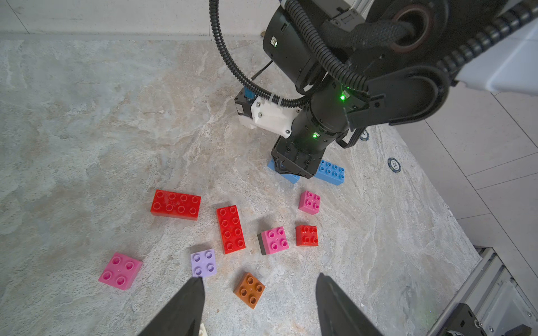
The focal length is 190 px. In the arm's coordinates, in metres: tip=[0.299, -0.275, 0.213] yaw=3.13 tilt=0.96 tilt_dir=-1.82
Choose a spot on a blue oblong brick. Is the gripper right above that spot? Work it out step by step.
Blue oblong brick: at (330, 172)
Where the gripper would land: (216, 276)
Offset right in the picture ≈ 0.201 m
Offset up in the picture ≈ 0.172 m
Picture right, in the arm's axes = (cos(yaw), sin(yaw)) = (cos(3.13), sin(3.13)) = (-1.000, 0.012)
Picture up, in the arm's axes = (-sin(yaw), cos(yaw)) = (-0.012, -1.000)
Move = offset right · picture right + offset up · picture up = 0.201 · (-1.000, 0.012) + 0.172 · (-0.012, -1.000) = (-0.203, -0.170) m
New position = tip + move = (0.299, -0.275) + (-0.203, -0.170) = (0.096, -0.445) m
Distance to move = √((-0.203)² + (-0.170)²) = 0.265 m
Lined up (within 0.02 m)? 0.265 ≥ 0.02, so no
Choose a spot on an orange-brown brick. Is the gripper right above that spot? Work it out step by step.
Orange-brown brick: at (250, 290)
Where the gripper would land: (216, 276)
Offset right in the picture ≈ 0.044 m
Offset up in the picture ≈ -0.015 m
Picture right, in the arm's axes = (cos(yaw), sin(yaw)) = (cos(3.13), sin(3.13)) = (-1.000, 0.012)
Picture up, in the arm's axes = (-sin(yaw), cos(yaw)) = (-0.012, -1.000)
Move = offset right · picture right + offset up · picture up = 0.044 · (-1.000, 0.012) + (-0.015) · (-0.012, -1.000) = (-0.044, 0.016) m
New position = tip + move = (0.299, -0.275) + (-0.044, 0.016) = (0.255, -0.259) m
Distance to move = √((-0.044)² + 0.016²) = 0.047 m
Lined up (within 0.02 m)? 0.047 ≥ 0.02, so no
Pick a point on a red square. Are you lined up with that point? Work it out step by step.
Red square: at (307, 235)
Where the gripper would land: (216, 276)
Offset right in the picture ≈ 0.141 m
Offset up in the picture ≈ 0.057 m
Picture right, in the arm's axes = (cos(yaw), sin(yaw)) = (cos(3.13), sin(3.13)) = (-1.000, 0.012)
Picture up, in the arm's axes = (-sin(yaw), cos(yaw)) = (-0.012, -1.000)
Move = offset right · picture right + offset up · picture up = 0.141 · (-1.000, 0.012) + 0.057 · (-0.012, -1.000) = (-0.142, -0.055) m
New position = tip + move = (0.299, -0.275) + (-0.142, -0.055) = (0.157, -0.330) m
Distance to move = √((-0.142)² + (-0.055)²) = 0.152 m
Lined up (within 0.02 m)? 0.152 ≥ 0.02, so no
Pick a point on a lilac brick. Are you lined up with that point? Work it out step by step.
Lilac brick: at (203, 263)
Where the gripper would land: (216, 276)
Offset right in the picture ≈ -0.021 m
Offset up in the picture ≈ 0.016 m
Picture right, in the arm's axes = (cos(yaw), sin(yaw)) = (cos(3.13), sin(3.13)) = (-1.000, 0.012)
Picture up, in the arm's axes = (-sin(yaw), cos(yaw)) = (-0.012, -1.000)
Move = offset right · picture right + offset up · picture up = -0.021 · (-1.000, 0.012) + 0.016 · (-0.012, -1.000) = (0.021, -0.016) m
New position = tip + move = (0.299, -0.275) + (0.021, -0.016) = (0.320, -0.291) m
Distance to move = √(0.021² + (-0.016)²) = 0.026 m
Lined up (within 0.02 m)? 0.026 ≥ 0.02, so no
